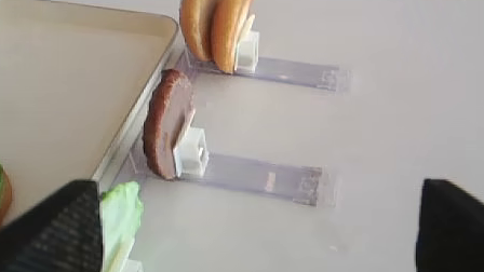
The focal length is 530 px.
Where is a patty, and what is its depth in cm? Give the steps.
Location: (169, 125)
Opposite edges: (155, 172), (181, 71)
Size in the image = sqrt((181 - 155)**2 + (172 - 71)**2) = 104 px
Real size ~ 8.3 cm
Depth = focal length * real size / size in the image = 530 * 8.3 / 104 = 42.3 cm
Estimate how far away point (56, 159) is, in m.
0.473
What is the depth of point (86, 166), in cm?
46.7
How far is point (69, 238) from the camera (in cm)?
10.3
